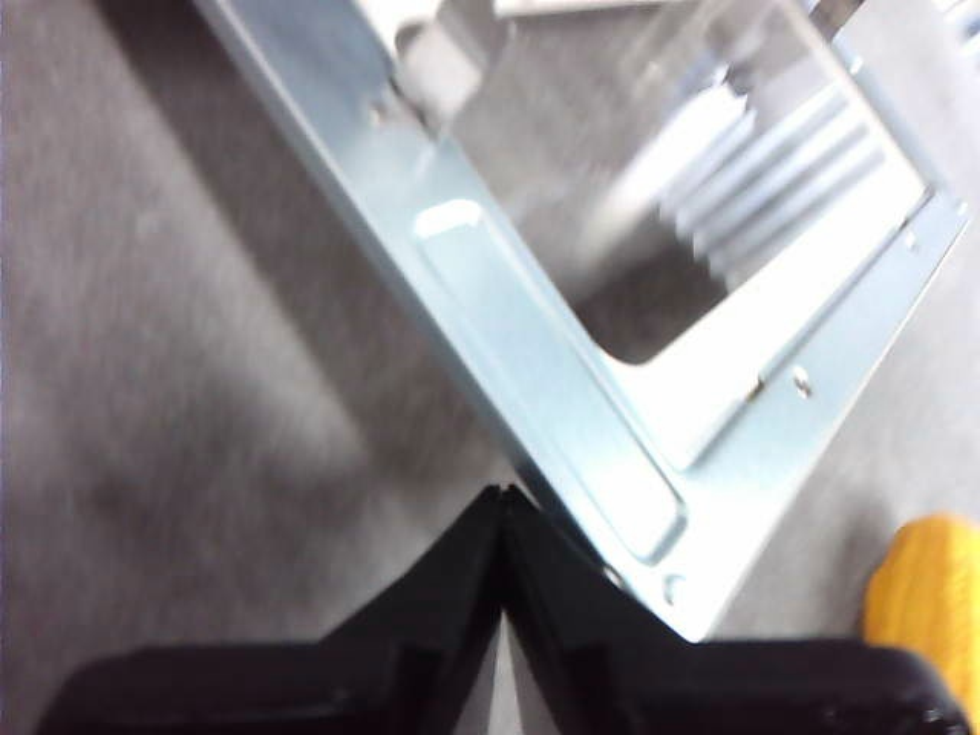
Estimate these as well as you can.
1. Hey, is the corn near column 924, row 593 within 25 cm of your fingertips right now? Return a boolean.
true
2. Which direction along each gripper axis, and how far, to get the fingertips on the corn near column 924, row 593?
13.7 cm to the right, 7.8 cm down, 8.3 cm forward
